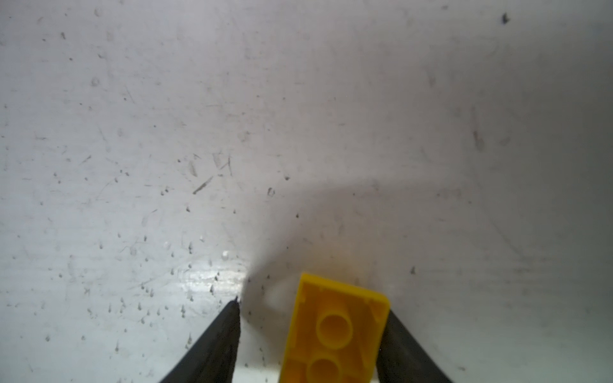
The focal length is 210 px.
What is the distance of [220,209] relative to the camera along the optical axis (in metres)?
0.098

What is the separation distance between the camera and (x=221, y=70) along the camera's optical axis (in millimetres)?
95

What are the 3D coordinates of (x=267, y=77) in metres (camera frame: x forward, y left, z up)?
(0.094, 0.017, 0.045)

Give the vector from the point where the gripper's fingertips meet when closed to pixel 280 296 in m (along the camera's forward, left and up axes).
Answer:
(0.005, 0.011, 0.004)

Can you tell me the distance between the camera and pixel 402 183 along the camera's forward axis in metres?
0.093

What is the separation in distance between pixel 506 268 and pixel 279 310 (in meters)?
0.101

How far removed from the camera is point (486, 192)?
0.299 feet

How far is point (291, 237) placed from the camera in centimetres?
9.7

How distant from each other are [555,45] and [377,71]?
7.1cm

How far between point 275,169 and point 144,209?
6.4cm

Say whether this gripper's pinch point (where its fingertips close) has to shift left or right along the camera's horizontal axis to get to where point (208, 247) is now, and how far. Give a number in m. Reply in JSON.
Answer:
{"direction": "left", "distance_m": 0.044}

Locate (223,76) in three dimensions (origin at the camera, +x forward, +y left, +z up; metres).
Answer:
(0.095, 0.036, 0.046)

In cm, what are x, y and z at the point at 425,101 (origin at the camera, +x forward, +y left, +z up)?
(9.1, -5.1, 3.4)

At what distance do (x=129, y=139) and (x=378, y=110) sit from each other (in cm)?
11.2

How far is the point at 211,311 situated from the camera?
10.2cm

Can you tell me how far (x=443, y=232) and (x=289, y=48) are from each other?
100 millimetres

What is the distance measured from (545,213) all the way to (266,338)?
5.20 inches

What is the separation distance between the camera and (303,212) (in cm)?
9.6

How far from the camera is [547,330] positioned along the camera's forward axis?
9.3cm

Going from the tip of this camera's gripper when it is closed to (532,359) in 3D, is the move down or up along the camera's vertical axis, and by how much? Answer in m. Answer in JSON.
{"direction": "down", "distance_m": 0.020}

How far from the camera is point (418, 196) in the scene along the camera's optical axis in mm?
93

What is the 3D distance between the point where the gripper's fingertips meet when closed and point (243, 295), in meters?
0.029
